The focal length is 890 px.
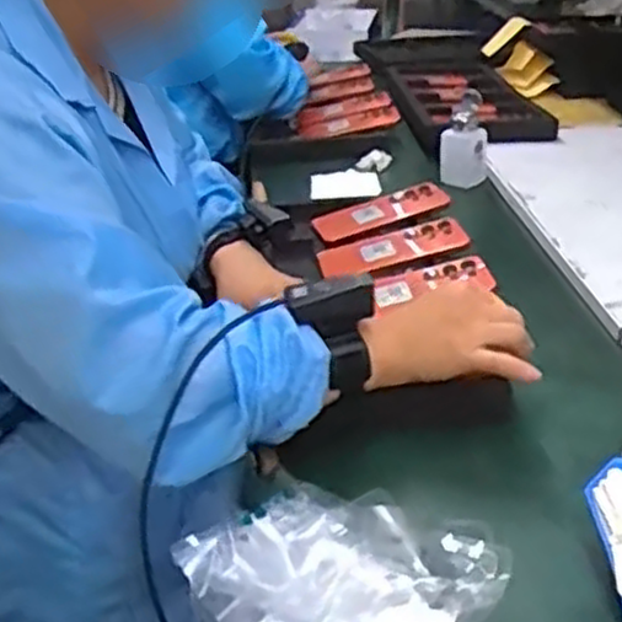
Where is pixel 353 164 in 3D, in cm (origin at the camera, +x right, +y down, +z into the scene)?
(6.3, -21.8, 130.3)

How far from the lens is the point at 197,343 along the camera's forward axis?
676 mm

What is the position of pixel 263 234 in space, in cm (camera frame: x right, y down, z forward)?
(-4.9, -8.1, 93.0)

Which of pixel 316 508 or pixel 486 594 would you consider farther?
pixel 316 508

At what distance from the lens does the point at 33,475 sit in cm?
84.7

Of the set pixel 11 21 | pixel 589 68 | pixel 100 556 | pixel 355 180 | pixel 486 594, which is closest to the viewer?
pixel 486 594

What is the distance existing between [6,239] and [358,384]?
28.8 cm

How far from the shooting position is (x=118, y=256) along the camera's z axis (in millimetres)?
680

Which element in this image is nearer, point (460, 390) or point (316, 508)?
point (316, 508)

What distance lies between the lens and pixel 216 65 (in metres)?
1.301

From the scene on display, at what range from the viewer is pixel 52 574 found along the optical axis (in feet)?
2.874

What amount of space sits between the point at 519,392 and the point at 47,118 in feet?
1.454

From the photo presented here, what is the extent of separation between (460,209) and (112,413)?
0.697 m

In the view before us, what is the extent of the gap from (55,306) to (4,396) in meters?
0.157

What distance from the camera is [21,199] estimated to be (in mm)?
632

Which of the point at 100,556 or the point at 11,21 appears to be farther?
the point at 100,556

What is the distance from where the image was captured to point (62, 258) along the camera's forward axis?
649 mm

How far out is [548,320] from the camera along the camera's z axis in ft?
2.890

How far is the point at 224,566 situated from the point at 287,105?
0.928 metres

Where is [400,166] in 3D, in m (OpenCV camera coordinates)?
(0.139, -0.226, 1.368)

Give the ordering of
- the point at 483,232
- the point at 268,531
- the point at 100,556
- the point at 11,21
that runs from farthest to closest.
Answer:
the point at 483,232, the point at 100,556, the point at 11,21, the point at 268,531

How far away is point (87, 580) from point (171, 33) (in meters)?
0.691

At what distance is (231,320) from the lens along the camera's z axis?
2.254 feet
